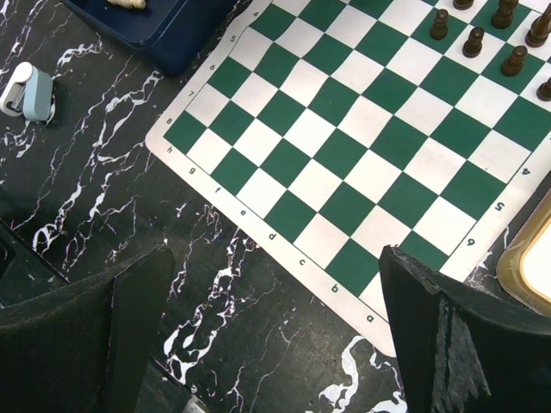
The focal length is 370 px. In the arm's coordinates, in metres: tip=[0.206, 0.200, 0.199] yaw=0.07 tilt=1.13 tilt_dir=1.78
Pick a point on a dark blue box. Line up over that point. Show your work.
Dark blue box: at (164, 32)
Going straight down, the gripper lands at: (341, 279)
Error right in the picture: about -0.152 m
Error up in the picture: about 0.235 m
Picture right, in the arm's axes = (cos(yaw), sin(yaw)) = (cos(0.07), sin(0.07)) = (0.998, 0.070)
Picture up, in the arm's axes = (-sin(yaw), cos(yaw)) = (-0.070, 0.998)
Move = error right * picture right + error up * picture up = -0.152 * (0.998, 0.070) + 0.235 * (-0.070, 0.998) = (-0.168, 0.224) m
New position = tip + move = (0.206, 0.200) + (-0.168, 0.224) = (0.038, 0.424) m
Length of the move = sqrt((-0.168)^2 + 0.224^2) = 0.280 m
Lined up to begin with (within 0.02 m)? 0.280 >= 0.02, so no
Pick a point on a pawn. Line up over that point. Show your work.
Pawn: at (549, 88)
Going straight down, the gripper lands at: (341, 279)
Error right in the picture: about 0.177 m
Error up in the picture: about 0.145 m
Picture right, in the arm's axes = (cos(yaw), sin(yaw)) = (cos(0.07), sin(0.07)) = (0.998, 0.070)
Picture up, in the arm's axes = (-sin(yaw), cos(yaw)) = (-0.070, 0.998)
Move = error right * picture right + error up * picture up = 0.177 * (0.998, 0.070) + 0.145 * (-0.070, 0.998) = (0.166, 0.157) m
New position = tip + move = (0.206, 0.200) + (0.166, 0.157) = (0.372, 0.357) m
Length of the move = sqrt(0.166^2 + 0.157^2) = 0.228 m
Lined up to begin with (within 0.02 m)? 0.228 >= 0.02, so no
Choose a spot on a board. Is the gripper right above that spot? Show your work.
Board: at (360, 139)
Going straight down, the gripper lands at: (341, 279)
Error right in the picture: about 0.024 m
Error up in the picture: about 0.125 m
Picture right, in the arm's axes = (cos(yaw), sin(yaw)) = (cos(0.07), sin(0.07)) = (0.998, 0.070)
Picture up, in the arm's axes = (-sin(yaw), cos(yaw)) = (-0.070, 0.998)
Move = error right * picture right + error up * picture up = 0.024 * (0.998, 0.070) + 0.125 * (-0.070, 0.998) = (0.015, 0.126) m
New position = tip + move = (0.206, 0.200) + (0.015, 0.126) = (0.221, 0.326) m
Length of the move = sqrt(0.015^2 + 0.126^2) = 0.127 m
Lined up (within 0.02 m)? 0.127 >= 0.02, so no
